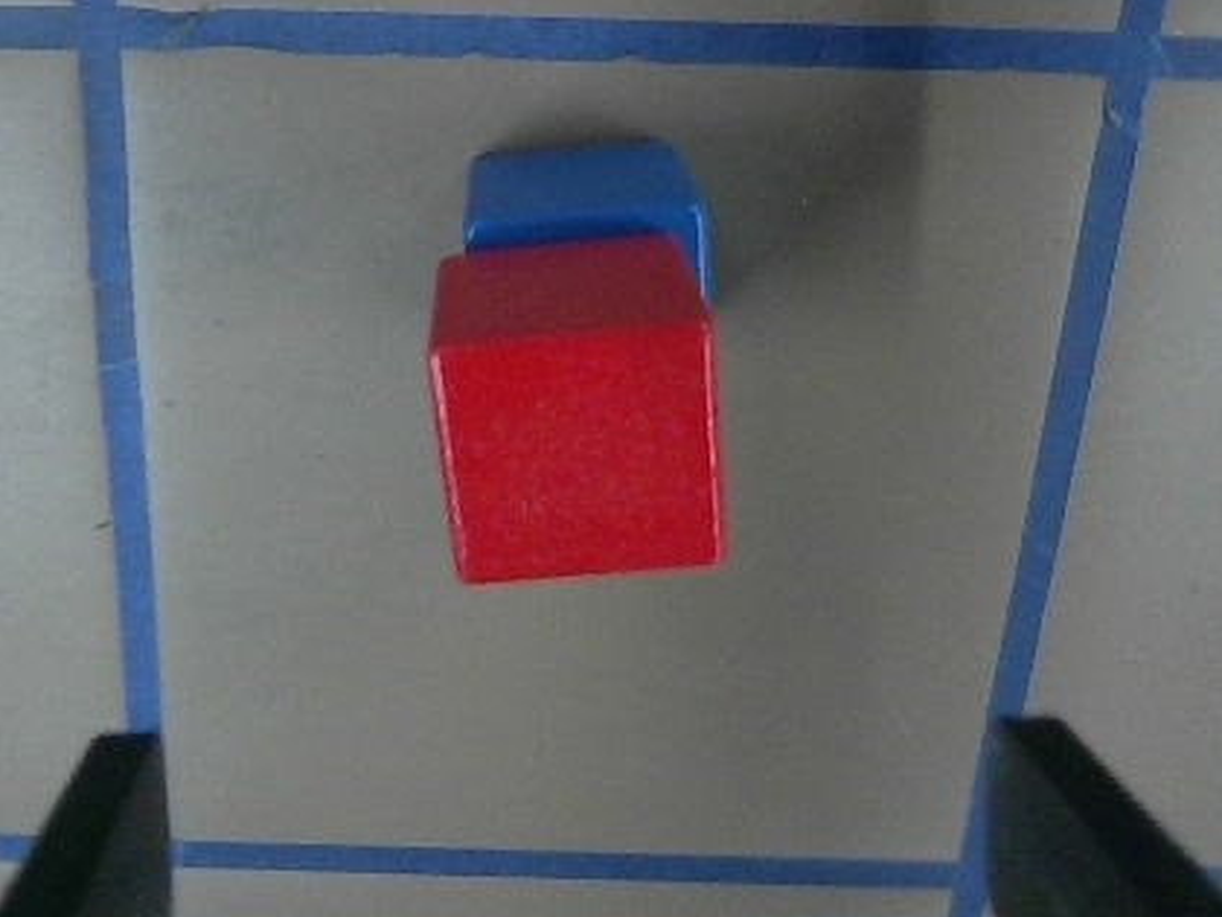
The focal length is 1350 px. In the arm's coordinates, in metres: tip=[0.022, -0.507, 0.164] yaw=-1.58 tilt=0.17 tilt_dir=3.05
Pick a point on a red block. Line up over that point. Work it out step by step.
Red block: pixel (568, 347)
Where the gripper would land: (545, 477)
Offset right in the image ~ 0.004 m
Offset up in the image ~ 0.024 m
Image right, in the arm's axes = (cos(yaw), sin(yaw)) = (cos(-1.58), sin(-1.58)) = (-0.009, -1.000)
Image up, in the arm's axes = (-sin(yaw), cos(yaw)) = (1.000, -0.009)
Move = offset right * image right + offset up * image up = 0.004 * (-0.009, -1.000) + 0.024 * (1.000, -0.009) = (0.024, -0.004) m
Goal = tip + move = (0.022, -0.507) + (0.024, -0.004) = (0.046, -0.511) m
Distance to move = sqrt(0.024**2 + (-0.004)**2) = 0.024 m
Lined up before moving (within 0.02 m)? 0.024 >= 0.02, so no
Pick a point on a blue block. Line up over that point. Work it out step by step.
Blue block: pixel (632, 187)
Where the gripper would land: (545, 477)
Offset right in the image ~ 0.021 m
Offset up in the image ~ 0.038 m
Image right, in the arm's axes = (cos(yaw), sin(yaw)) = (cos(-1.58), sin(-1.58)) = (-0.009, -1.000)
Image up, in the arm's axes = (-sin(yaw), cos(yaw)) = (1.000, -0.009)
Move = offset right * image right + offset up * image up = 0.021 * (-0.009, -1.000) + 0.038 * (1.000, -0.009) = (0.038, -0.021) m
Goal = tip + move = (0.022, -0.507) + (0.038, -0.021) = (0.060, -0.528) m
Distance to move = sqrt(0.038**2 + (-0.021)**2) = 0.043 m
Lined up before moving (within 0.02 m)? 0.043 >= 0.02, so no
